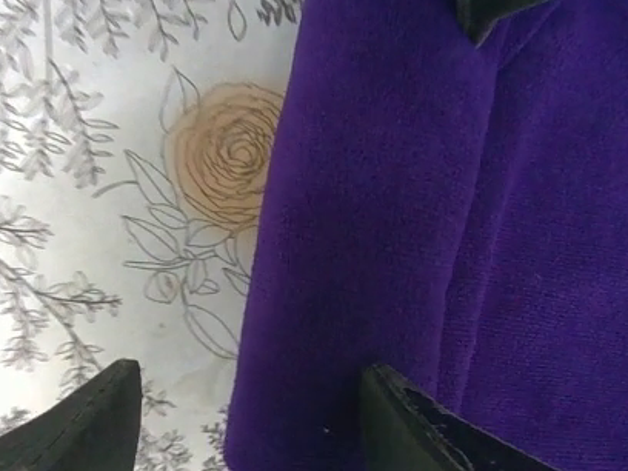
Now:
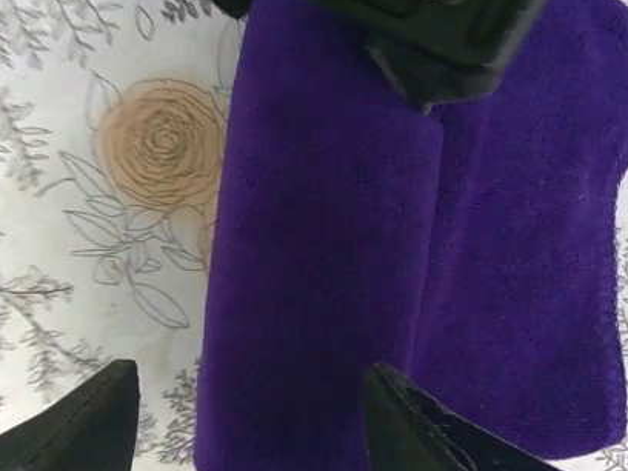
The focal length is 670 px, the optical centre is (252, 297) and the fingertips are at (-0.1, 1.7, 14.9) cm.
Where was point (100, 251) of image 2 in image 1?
[156, 265]
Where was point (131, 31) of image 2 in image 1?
[221, 28]
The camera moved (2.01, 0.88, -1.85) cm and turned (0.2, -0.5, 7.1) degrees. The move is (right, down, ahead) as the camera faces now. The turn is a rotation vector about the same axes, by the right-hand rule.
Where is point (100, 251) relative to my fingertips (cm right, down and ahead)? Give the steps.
Same point in image 1: (156, 265)
Lens distortion: small
Corrected for the turn = (156, 265) rotated by (-0.2, 0.5, -7.1) degrees = (159, 279)
Parallax in x = 159 - 100 = 59 px
Pixels from centre = 159 - 252 = -93 px
Depth = (focal length * move right - pixels from centre * move ahead) / parallax = (670 * 2.01 - (-93) * (-1.85)) / 59 = (1346.7 - 172.05) / 59 = 1174.65 / 59 = 19.9 cm
Right of the camera = (x - centre x) * depth / focal length = (100 - 252) * 19.9 / 670 = -4.5 cm
Down from the camera = (y - centre y) * depth / focal length = (251 - 297) * 19.9 / 670 = -1.4 cm
Offset = (right, down, depth) - fingertips = (-4.5, -1.4, 19.9) - (-0.1, 1.7, 14.9) = (-4.4, -3.1, 5.0) cm
Between the fingers? no
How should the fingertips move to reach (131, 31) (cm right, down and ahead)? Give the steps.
Same point in image 1: (221, 28)
Lens distortion: small
Corrected for the turn = (221, 28) rotated by (-0.2, 0.5, -7.1) degrees = (194, 36)
Parallax in x = 194 - 131 = 63 px
Pixels from centre = 194 - 252 = -58 px
Depth = (focal length * move right - pixels from centre * move ahead) / parallax = (670 * 2.01 - (-58) * (-1.85)) / 63 = (1346.7 - 107.3) / 63 = 1239.4 / 63 = 19.7 cm
Right of the camera = (x - centre x) * depth / focal length = (131 - 252) * 19.7 / 670 = -3.6 cm
Down from the camera = (y - centre y) * depth / focal length = (31 - 297) * 19.7 / 670 = -7.8 cm
Offset = (right, down, depth) - fingertips = (-3.6, -7.8, 19.7) - (-0.1, 1.7, 14.9) = (-3.5, -9.5, 4.8) cm
Between the fingers? no
